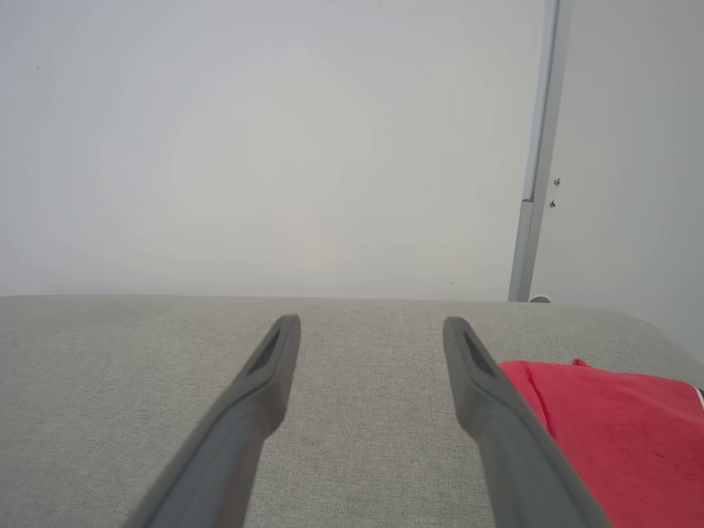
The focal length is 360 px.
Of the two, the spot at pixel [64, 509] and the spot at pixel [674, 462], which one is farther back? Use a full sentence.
Of the spot at pixel [64, 509] and the spot at pixel [674, 462], the more distant from the viewpoint is the spot at pixel [64, 509].
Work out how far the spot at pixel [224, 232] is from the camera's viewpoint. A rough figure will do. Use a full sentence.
The camera sees the spot at pixel [224, 232] at a depth of 26 in.
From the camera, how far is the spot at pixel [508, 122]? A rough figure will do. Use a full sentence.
The estimated depth of the spot at pixel [508, 122] from the camera is 21 in.
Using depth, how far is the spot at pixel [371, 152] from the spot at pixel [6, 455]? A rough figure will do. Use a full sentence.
Between the spot at pixel [371, 152] and the spot at pixel [6, 455], the distance is 21 in.
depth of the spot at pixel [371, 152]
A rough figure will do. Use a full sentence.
The distance between the camera and the spot at pixel [371, 152] comes out to 23 in.
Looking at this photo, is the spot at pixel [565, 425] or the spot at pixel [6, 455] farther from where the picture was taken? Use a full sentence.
Checking the spot at pixel [565, 425] against the spot at pixel [6, 455], the farther from the camera turns out to be the spot at pixel [6, 455].
